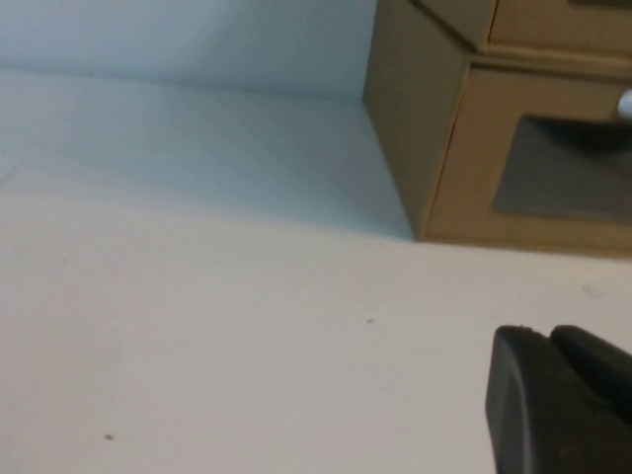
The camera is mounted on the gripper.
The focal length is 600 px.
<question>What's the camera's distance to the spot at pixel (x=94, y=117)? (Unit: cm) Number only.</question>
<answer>58.9</answer>
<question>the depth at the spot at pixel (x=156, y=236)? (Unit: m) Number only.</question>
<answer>0.416</answer>
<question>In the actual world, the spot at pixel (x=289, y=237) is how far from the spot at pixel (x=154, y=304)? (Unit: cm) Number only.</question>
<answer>11.3</answer>
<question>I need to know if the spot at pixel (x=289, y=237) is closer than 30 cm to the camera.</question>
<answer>no</answer>
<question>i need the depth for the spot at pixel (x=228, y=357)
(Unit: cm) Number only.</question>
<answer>32.1</answer>
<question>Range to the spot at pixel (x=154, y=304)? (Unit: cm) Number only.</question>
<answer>35.4</answer>
